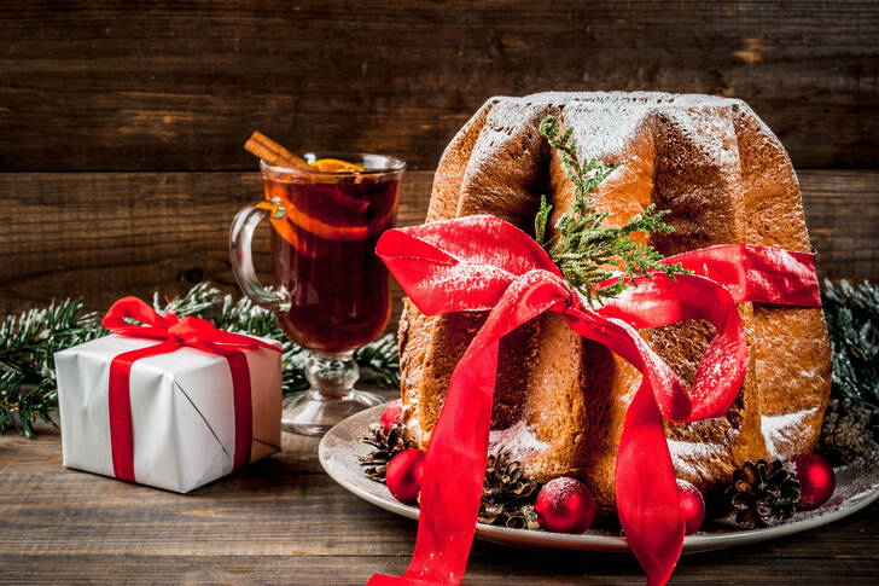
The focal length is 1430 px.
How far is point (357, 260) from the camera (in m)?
0.83
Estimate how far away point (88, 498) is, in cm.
71.8
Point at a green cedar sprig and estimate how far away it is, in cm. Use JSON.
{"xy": [589, 230], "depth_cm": 63.6}
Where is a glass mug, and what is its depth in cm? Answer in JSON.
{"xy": [324, 273], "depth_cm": 82.3}
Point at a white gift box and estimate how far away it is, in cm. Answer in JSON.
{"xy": [167, 410], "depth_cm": 71.4}
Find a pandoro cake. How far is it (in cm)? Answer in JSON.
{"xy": [583, 375], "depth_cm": 65.6}
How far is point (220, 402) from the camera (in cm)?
73.2
